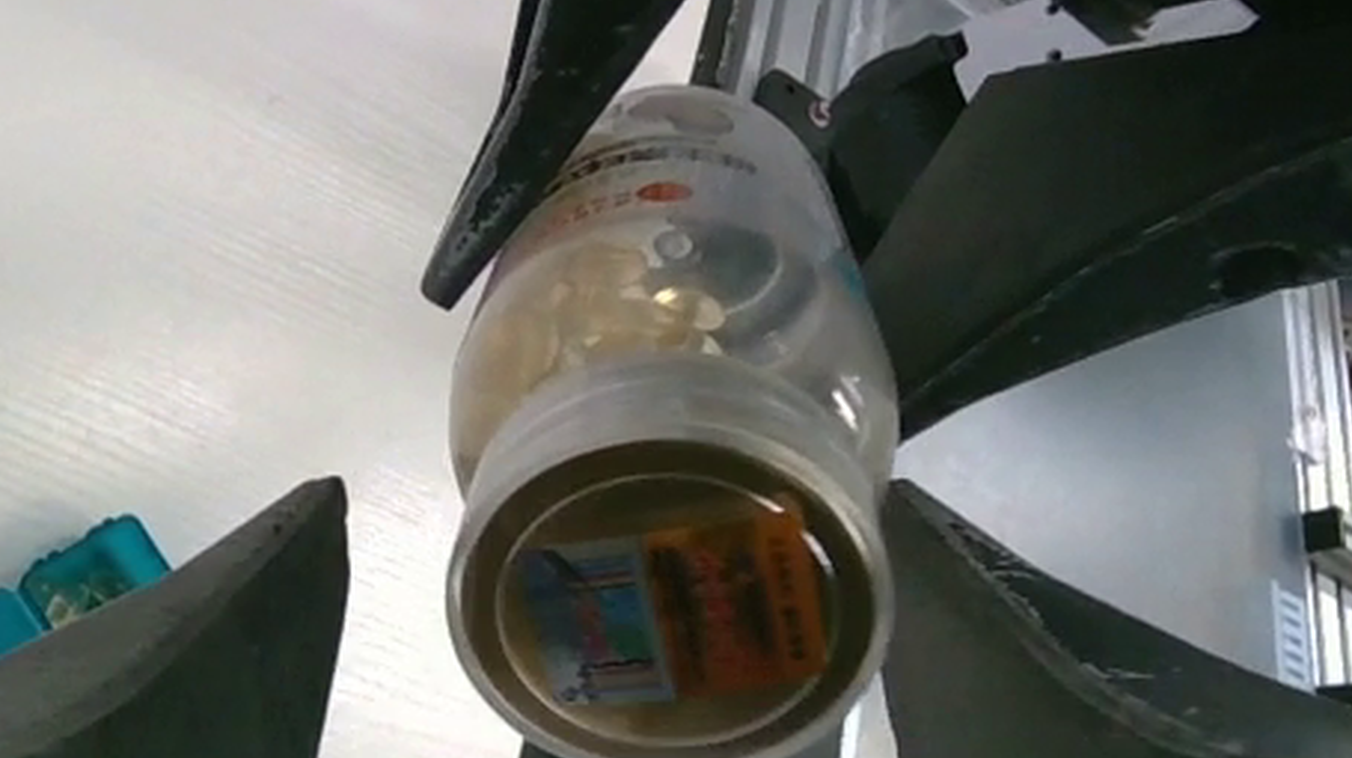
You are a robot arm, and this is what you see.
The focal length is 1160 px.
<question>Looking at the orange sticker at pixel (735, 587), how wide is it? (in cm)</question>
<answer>It measures about 1.5 centimeters.</answer>
